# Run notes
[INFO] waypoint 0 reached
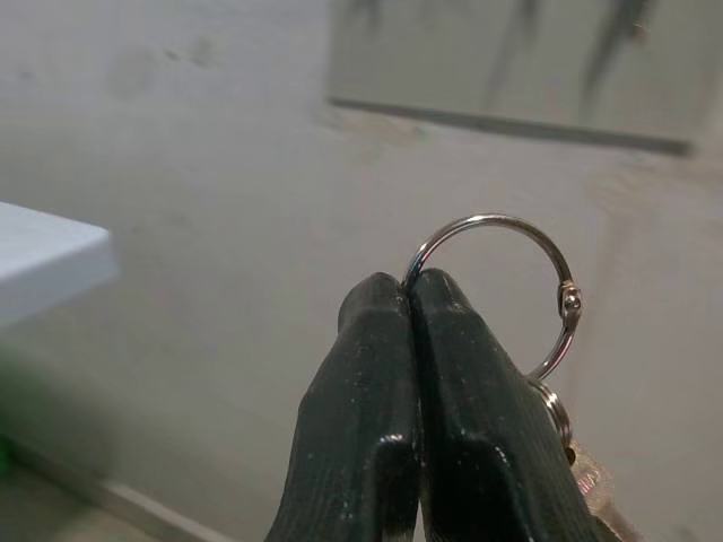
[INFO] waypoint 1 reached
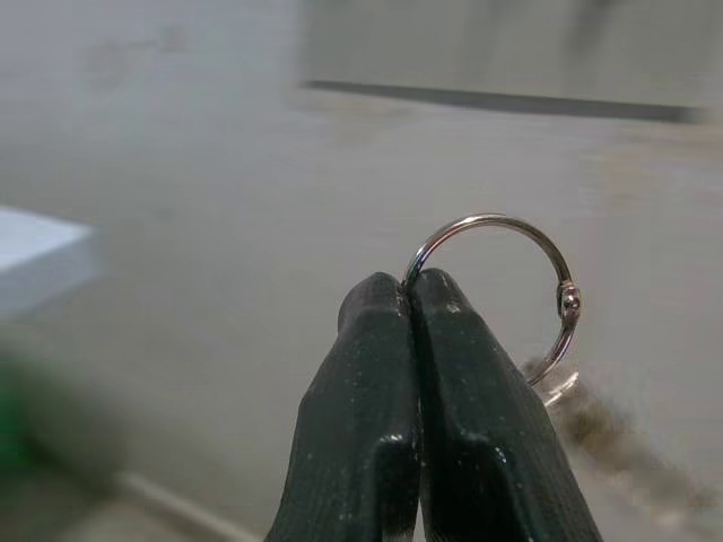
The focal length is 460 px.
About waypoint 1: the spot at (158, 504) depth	84 cm.
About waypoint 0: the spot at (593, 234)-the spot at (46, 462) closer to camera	The spot at (593, 234).
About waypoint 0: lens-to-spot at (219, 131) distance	49 cm.
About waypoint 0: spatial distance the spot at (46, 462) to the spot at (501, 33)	105 cm.
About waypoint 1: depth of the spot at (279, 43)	42 cm.
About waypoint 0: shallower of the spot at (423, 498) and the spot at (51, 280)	The spot at (423, 498).
